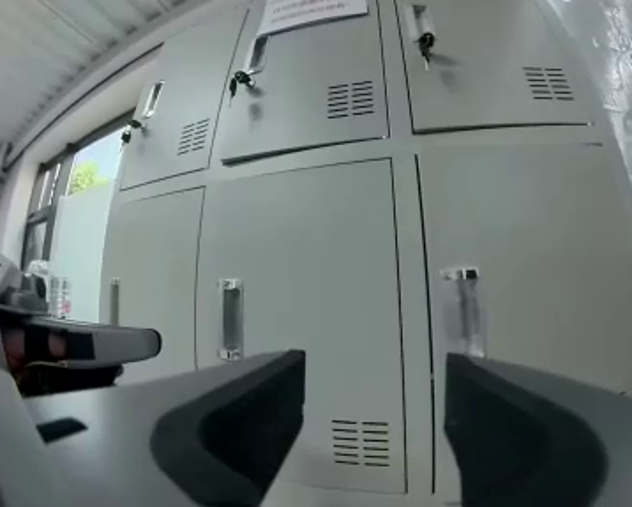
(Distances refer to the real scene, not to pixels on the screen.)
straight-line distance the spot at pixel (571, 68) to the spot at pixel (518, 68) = 9.3 centimetres.
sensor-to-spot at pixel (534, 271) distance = 23.2 centimetres.
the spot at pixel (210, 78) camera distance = 46.2 centimetres.
